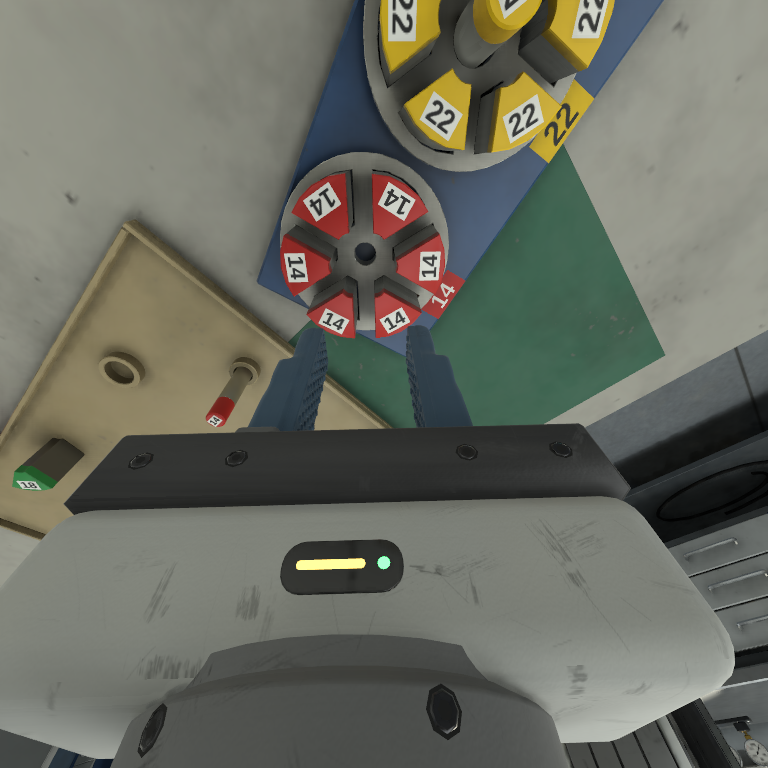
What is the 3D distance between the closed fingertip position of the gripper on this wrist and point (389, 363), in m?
0.144

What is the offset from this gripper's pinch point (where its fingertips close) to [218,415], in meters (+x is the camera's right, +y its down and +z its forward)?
(-0.111, 0.042, 0.075)

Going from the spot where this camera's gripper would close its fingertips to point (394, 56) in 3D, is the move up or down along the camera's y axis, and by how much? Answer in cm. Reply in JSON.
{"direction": "up", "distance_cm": 12.7}

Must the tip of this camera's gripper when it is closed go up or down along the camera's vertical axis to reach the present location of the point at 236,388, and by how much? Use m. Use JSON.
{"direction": "down", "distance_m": 0.023}

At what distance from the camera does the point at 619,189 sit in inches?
9.01

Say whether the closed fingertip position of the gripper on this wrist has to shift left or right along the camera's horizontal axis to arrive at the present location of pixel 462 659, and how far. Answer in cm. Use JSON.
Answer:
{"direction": "right", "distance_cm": 1.9}

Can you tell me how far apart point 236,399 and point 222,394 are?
0.011 meters

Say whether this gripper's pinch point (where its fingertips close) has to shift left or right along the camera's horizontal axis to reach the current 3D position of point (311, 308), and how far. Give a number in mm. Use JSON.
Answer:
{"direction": "left", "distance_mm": 40}

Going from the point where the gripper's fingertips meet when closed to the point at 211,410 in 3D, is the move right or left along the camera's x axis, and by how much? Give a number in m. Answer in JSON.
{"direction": "left", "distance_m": 0.117}

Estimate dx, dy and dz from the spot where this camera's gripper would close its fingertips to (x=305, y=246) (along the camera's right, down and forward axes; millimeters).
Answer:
(-38, -62, 32)

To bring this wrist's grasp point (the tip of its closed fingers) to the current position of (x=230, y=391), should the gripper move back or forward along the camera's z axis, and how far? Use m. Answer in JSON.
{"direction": "forward", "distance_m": 0.097}

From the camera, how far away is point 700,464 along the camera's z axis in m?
1.394

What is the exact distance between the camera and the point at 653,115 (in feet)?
0.676

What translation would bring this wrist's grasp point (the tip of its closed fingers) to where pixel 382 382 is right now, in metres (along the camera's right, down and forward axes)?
(0.007, 0.018, 0.156)

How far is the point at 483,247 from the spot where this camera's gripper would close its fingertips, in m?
0.136

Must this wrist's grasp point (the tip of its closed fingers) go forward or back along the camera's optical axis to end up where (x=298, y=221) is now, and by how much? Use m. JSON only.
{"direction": "forward", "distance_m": 0.052}

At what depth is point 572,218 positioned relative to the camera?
9.39 inches

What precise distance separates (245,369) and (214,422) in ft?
0.203

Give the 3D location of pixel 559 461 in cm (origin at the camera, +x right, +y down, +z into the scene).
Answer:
(3.7, 1.6, 6.9)
